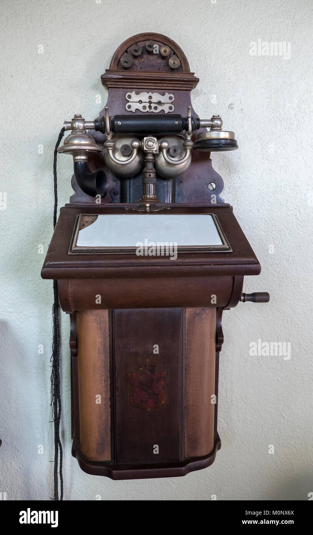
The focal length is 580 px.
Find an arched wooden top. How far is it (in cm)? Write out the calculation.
Position in the image: (149, 65)
Endpoints: (110, 63), (189, 68)
Apparent span = sqrt((189 - 110)^2 + (68 - 63)^2) = 79 px
True span: about 12.0 cm
Depth = focal length * true span / apparent span = 580 * 12.0 / 79 = 88.1 cm
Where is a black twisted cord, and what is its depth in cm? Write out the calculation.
Position in the image: (55, 357)
Endpoints: (55, 499), (61, 130)
Apparent span = sqrt((61 - 55)^2 + (499 - 130)^2) = 369 px
True span: about 59.2 cm
Depth = focal length * true span / apparent span = 580 * 59.2 / 369 = 93.1 cm
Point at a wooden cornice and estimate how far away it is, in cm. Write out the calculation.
Position in the image: (150, 79)
Endpoints: (101, 77), (198, 81)
Apparent span = sqrt((198 - 101)^2 + (81 - 77)^2) = 97 px
True span: about 14.7 cm
Depth = focal length * true span / apparent span = 580 * 14.7 / 97 = 87.9 cm
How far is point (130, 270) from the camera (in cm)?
73.9
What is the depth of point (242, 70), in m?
0.913
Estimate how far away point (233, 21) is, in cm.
90.5
